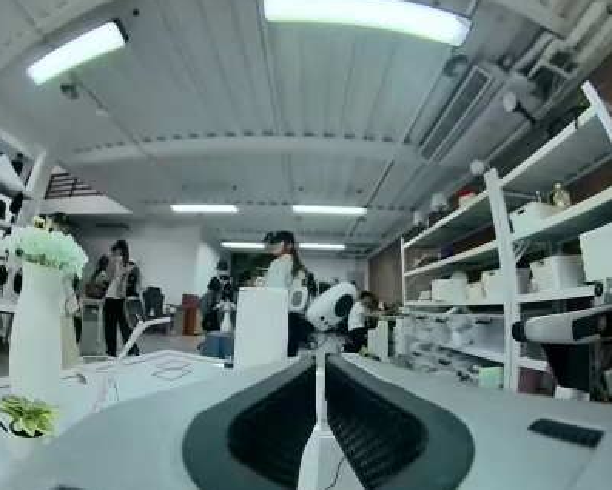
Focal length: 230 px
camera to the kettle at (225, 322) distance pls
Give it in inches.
About 83.3 inches
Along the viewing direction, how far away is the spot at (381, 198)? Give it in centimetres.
About 412.9 centimetres
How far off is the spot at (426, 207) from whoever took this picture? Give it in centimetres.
About 415.6 centimetres
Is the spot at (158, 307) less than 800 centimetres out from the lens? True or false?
True
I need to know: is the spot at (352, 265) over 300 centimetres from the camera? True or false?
True
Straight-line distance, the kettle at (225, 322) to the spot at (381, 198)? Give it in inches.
About 132.6 inches
